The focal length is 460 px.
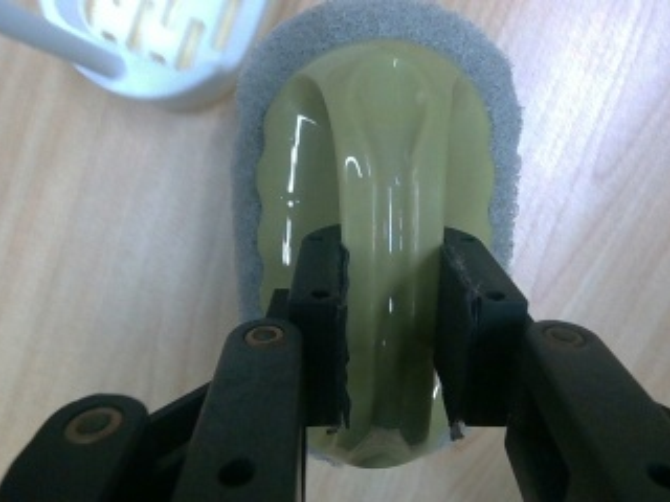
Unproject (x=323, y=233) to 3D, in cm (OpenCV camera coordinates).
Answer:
(-0.3, -0.4, 10.3)

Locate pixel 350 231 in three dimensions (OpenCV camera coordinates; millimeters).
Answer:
(3, -4, 95)

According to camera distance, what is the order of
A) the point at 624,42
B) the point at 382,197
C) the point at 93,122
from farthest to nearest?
the point at 93,122
the point at 624,42
the point at 382,197

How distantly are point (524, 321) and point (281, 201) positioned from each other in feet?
0.22

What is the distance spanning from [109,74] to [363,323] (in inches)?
4.34

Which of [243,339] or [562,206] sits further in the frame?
[562,206]

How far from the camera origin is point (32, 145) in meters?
0.18

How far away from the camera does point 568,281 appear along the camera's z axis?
16.8 centimetres

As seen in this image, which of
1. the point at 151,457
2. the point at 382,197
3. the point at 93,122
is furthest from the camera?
the point at 93,122

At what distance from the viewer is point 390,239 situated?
9.4 cm

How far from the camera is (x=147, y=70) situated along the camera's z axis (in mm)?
143

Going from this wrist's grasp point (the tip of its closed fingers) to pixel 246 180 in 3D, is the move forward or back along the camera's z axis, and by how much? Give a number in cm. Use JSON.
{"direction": "forward", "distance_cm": 2.5}

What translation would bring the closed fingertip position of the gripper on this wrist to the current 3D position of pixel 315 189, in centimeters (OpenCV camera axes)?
(-1.7, -2.3, 0.1)

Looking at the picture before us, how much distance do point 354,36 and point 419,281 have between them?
2.76 inches

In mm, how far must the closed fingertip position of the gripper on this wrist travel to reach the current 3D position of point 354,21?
70

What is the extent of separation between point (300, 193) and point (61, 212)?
0.12m

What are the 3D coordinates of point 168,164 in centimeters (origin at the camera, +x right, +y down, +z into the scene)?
(-6.3, -3.3, 17.4)

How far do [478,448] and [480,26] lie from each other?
0.526 ft

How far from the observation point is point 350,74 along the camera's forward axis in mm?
97

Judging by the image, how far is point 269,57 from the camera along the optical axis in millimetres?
127

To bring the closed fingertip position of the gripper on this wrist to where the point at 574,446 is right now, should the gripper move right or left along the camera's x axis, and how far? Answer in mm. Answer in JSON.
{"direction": "right", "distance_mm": 17}

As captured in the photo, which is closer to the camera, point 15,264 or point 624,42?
point 624,42

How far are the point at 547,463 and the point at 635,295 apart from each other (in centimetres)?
13.2

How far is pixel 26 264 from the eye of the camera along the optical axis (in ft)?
0.61

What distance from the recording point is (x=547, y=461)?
64 millimetres

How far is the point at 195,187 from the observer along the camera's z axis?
17.5 cm

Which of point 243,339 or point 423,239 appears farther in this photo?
point 423,239
